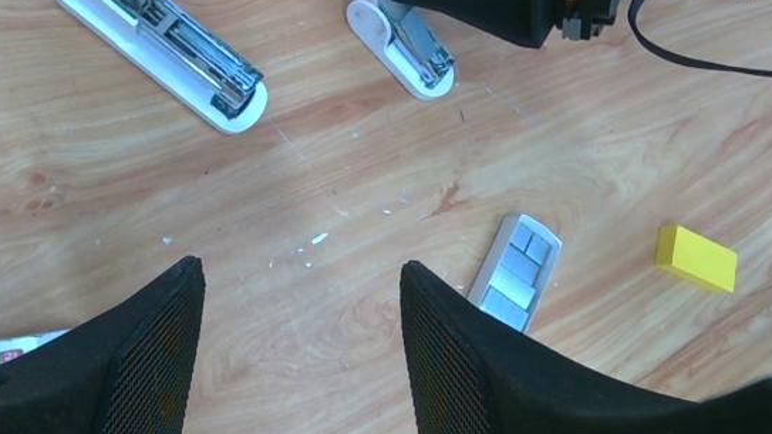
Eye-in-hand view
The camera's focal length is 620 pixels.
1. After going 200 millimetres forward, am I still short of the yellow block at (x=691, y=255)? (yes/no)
no
